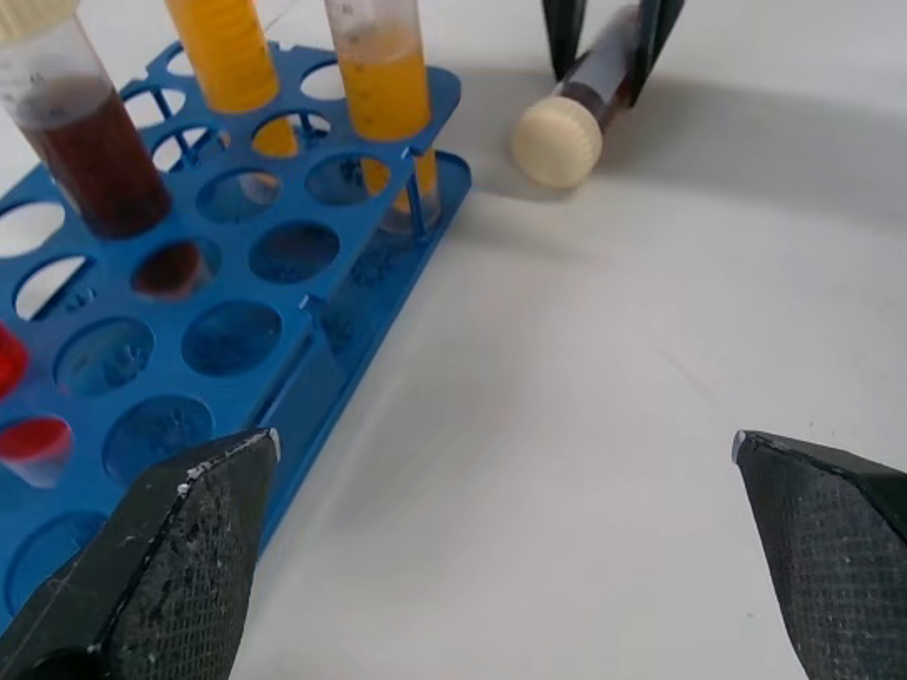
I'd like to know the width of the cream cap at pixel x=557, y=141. approximately 33 mm
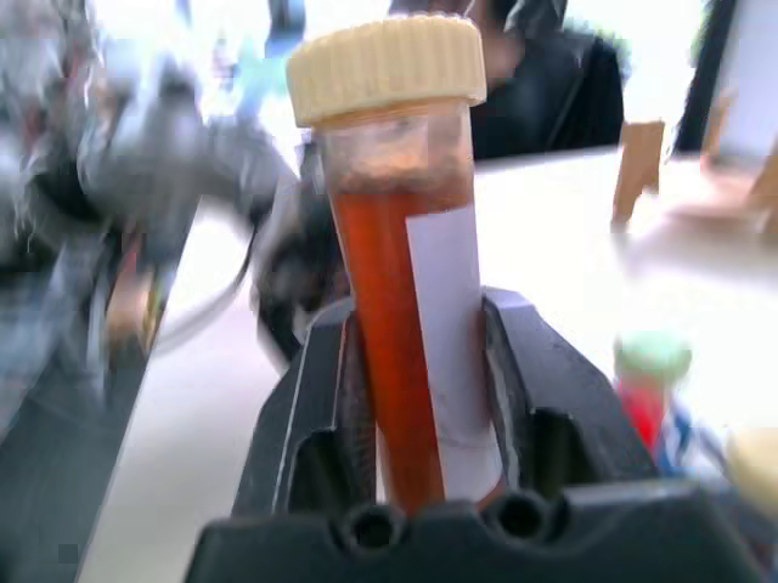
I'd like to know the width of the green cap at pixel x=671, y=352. approximately 32 mm
